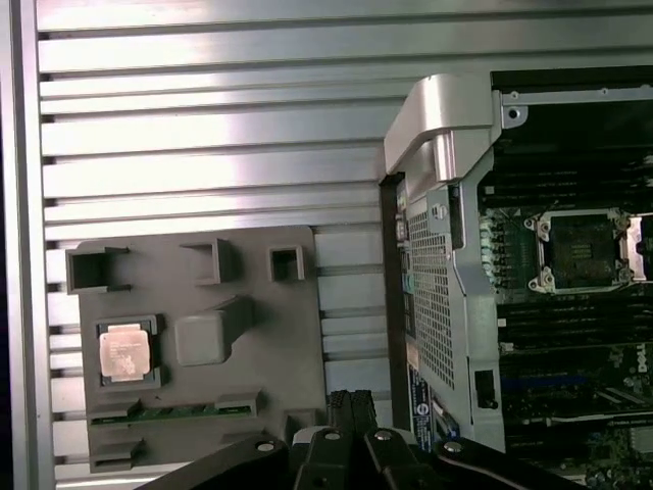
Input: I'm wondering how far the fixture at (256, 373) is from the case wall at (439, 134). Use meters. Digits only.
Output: 0.262
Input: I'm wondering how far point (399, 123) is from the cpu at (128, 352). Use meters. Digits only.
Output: 0.295
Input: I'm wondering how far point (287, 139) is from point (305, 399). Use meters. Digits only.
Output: 0.243
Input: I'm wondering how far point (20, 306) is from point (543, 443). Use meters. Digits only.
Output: 0.494
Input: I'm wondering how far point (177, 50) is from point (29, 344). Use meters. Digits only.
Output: 0.310
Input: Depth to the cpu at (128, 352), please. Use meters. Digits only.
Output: 0.353
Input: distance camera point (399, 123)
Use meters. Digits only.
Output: 0.270
